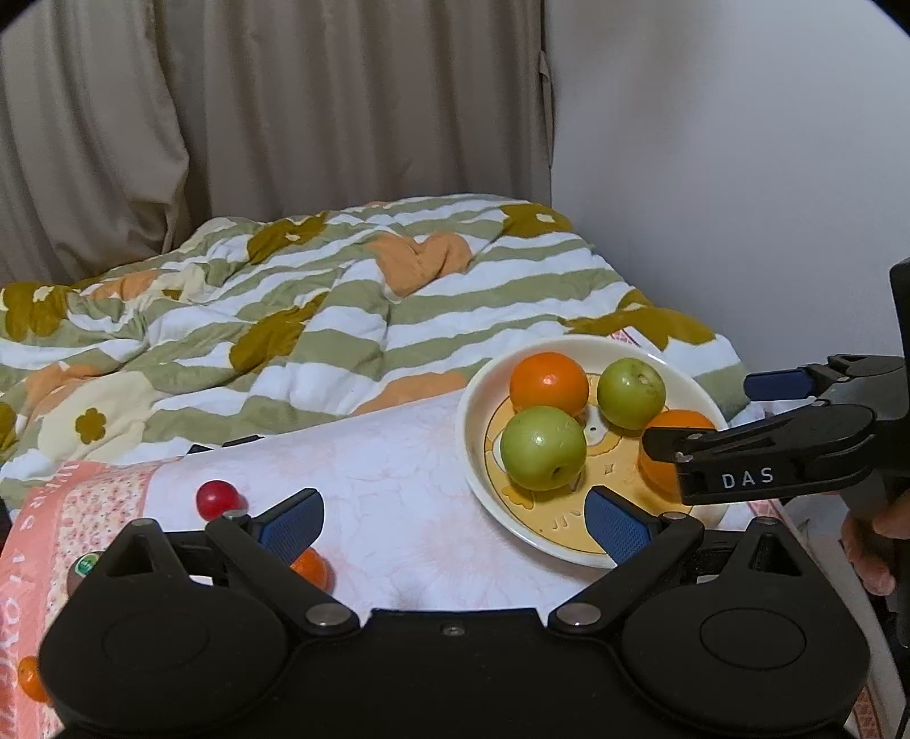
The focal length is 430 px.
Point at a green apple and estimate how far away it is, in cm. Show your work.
Pixel: (541, 445)
Edge pixels: (534, 406), (551, 489)
Span in pixels = √((551 - 534)² + (489 - 406)²) = 85 px
True span ≈ 5.2 cm
Distance from the camera = focal length × true span / span in pixels = 430 × 5.2 / 85 = 26.3 cm
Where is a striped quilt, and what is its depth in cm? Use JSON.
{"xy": [289, 324], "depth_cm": 68.1}
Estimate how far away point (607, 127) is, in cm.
86.9
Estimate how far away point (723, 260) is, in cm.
68.5
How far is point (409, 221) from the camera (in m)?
1.031
